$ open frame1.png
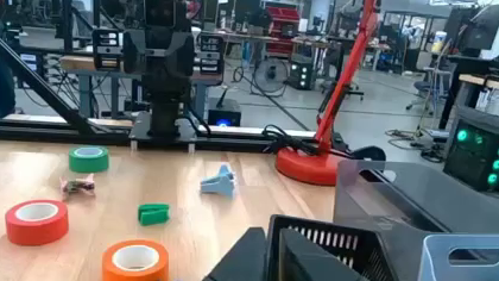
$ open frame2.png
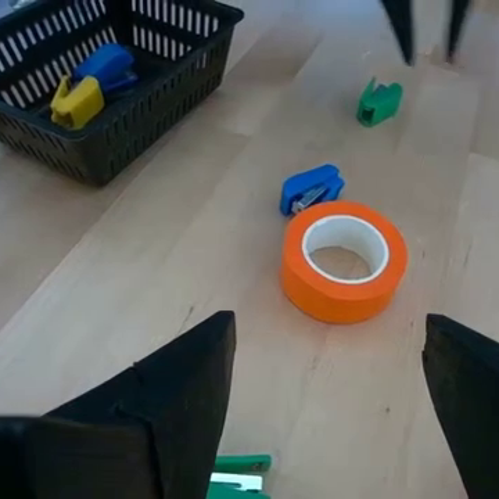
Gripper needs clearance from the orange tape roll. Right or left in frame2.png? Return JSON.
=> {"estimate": "left"}
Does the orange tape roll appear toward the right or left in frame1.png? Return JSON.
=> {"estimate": "left"}
